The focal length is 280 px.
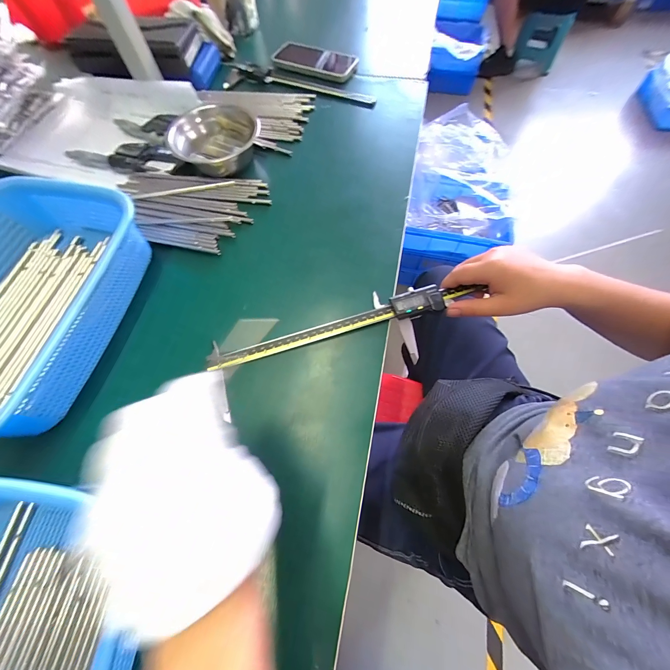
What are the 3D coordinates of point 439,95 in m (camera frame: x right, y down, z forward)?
(0.549, -1.262, 1.495)

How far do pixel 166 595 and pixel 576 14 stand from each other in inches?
97.18

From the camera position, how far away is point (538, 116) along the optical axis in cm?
170.1

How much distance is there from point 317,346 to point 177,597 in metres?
0.223

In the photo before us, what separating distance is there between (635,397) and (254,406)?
1.039 ft

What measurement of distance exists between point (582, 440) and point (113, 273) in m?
0.487

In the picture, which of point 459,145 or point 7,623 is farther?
point 459,145

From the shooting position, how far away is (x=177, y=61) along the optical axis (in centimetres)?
44.4

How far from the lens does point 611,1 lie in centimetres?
141.5

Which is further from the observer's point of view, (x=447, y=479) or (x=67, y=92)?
(x=67, y=92)

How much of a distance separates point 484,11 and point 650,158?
1073mm

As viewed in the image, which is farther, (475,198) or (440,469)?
(475,198)

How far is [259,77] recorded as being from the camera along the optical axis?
0.501 metres

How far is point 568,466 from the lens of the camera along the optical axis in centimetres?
20.2

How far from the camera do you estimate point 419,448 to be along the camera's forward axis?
0.357 metres

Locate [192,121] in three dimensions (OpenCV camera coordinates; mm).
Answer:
(-200, -300, 398)

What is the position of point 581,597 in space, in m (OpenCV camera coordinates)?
(0.131, 0.140, 0.150)

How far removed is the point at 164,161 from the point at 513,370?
2.208 feet

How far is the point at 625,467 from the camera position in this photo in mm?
180

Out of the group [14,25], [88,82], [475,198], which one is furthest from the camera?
[475,198]

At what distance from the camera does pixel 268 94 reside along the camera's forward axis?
1.599ft

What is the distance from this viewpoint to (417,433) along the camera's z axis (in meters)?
0.379

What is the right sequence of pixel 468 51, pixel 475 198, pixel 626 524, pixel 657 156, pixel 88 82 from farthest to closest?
1. pixel 468 51
2. pixel 657 156
3. pixel 475 198
4. pixel 88 82
5. pixel 626 524
